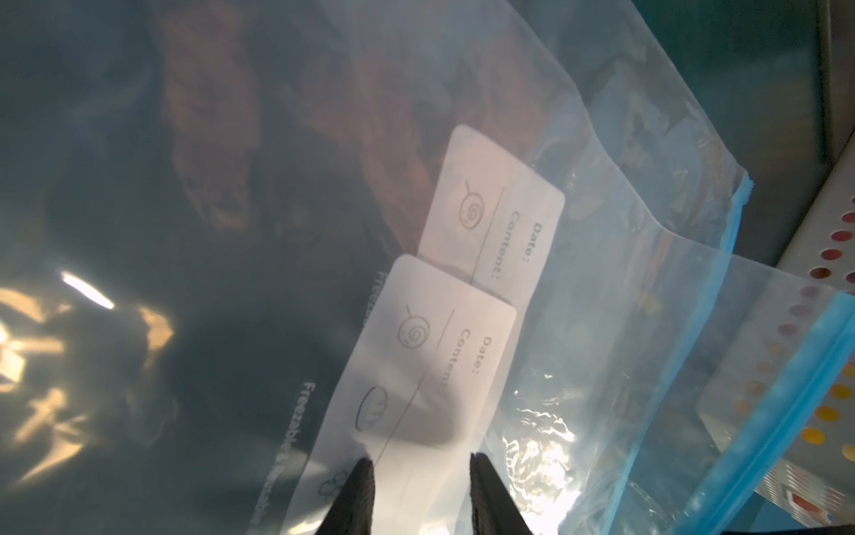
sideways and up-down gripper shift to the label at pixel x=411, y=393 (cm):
left by 0, then up by 2
